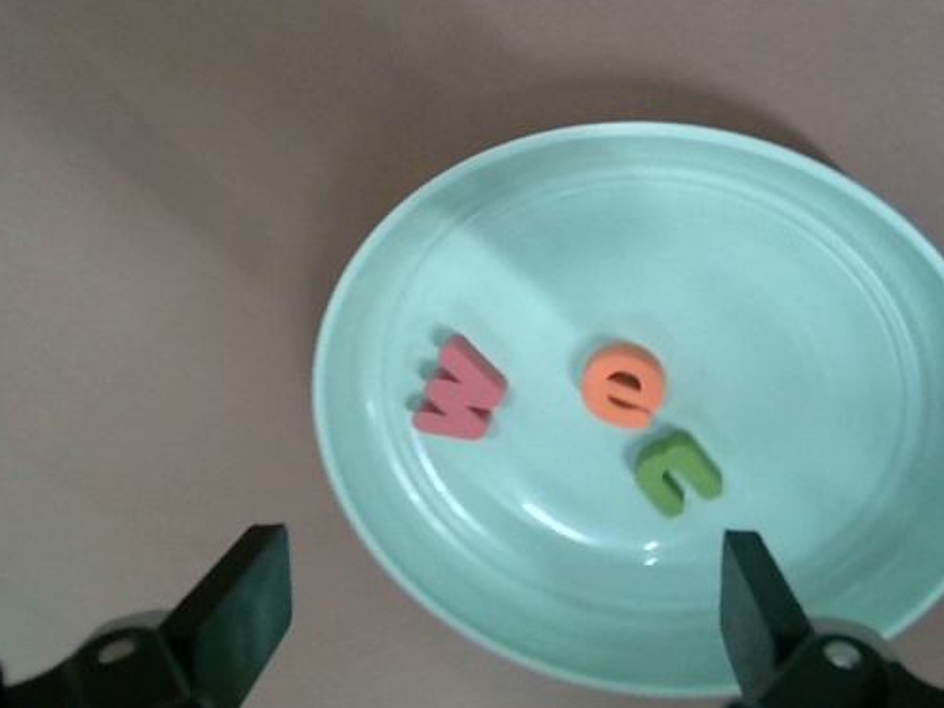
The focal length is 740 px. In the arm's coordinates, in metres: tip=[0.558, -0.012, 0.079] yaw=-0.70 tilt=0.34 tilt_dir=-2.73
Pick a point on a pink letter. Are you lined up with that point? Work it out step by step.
Pink letter: at (465, 389)
Going straight down, the gripper lands at: (559, 374)
Gap right in the picture ≈ -0.029 m
Gap up in the picture ≈ -0.005 m
Picture right, in the arm's axes = (cos(yaw), sin(yaw)) = (cos(-0.70), sin(-0.70)) = (0.765, -0.644)
Picture up, in the arm's axes = (-sin(yaw), cos(yaw)) = (0.644, 0.765)
Move = gap right × picture right + gap up × picture up = -0.029 × (0.765, -0.644) + (-0.005) × (0.644, 0.765) = (-0.025, 0.015) m
Goal = tip + move = (0.558, -0.012) + (-0.025, 0.015) = (0.533, 0.003) m
Length of the move = √((-0.025)² + 0.015²) = 0.029 m
Lined up (within 0.02 m)? 0.029 ≥ 0.02, so no
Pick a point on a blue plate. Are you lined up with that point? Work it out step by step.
Blue plate: at (825, 351)
Going straight down, the gripper lands at: (559, 374)
Gap right in the picture ≈ 0.078 m
Gap up in the picture ≈ 0.016 m
Picture right, in the arm's axes = (cos(yaw), sin(yaw)) = (cos(-0.70), sin(-0.70)) = (0.765, -0.644)
Picture up, in the arm's axes = (-sin(yaw), cos(yaw)) = (0.644, 0.765)
Move = gap right × picture right + gap up × picture up = 0.078 × (0.765, -0.644) + 0.016 × (0.644, 0.765) = (0.070, -0.038) m
Goal = tip + move = (0.558, -0.012) + (0.070, -0.038) = (0.628, -0.050) m
Length of the move = √(0.070² + (-0.038)²) = 0.080 m
Lined up (within 0.02 m)? 0.080 ≥ 0.02, so no
